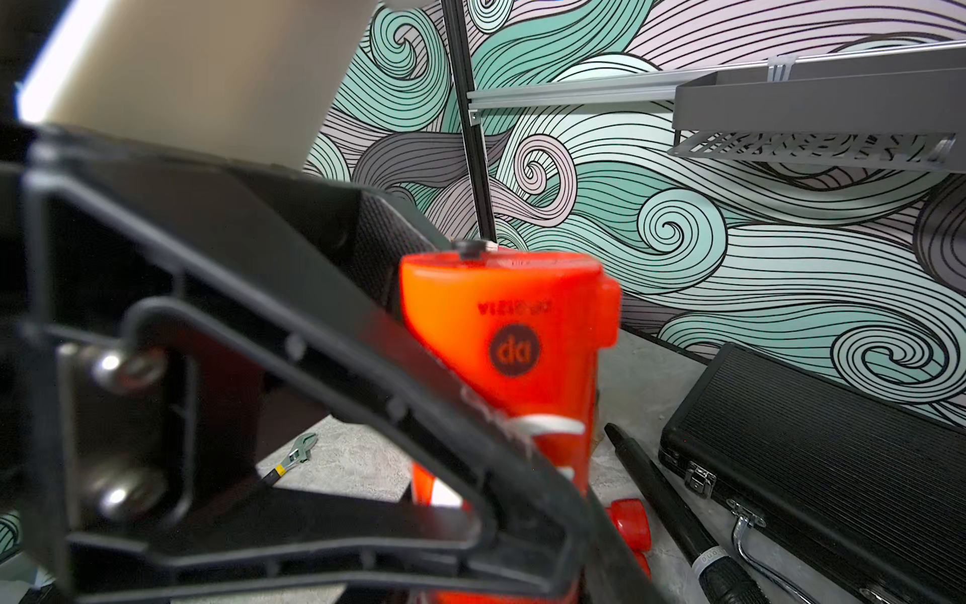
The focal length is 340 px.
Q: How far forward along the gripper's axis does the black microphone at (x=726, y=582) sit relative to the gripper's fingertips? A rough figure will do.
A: About 11 cm
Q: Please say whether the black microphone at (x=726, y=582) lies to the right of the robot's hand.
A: Yes
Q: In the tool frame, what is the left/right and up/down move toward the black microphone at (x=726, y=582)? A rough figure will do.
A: Right 21 cm; down 26 cm
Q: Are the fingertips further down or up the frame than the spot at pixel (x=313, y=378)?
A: Down
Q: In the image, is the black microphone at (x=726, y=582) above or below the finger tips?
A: Below
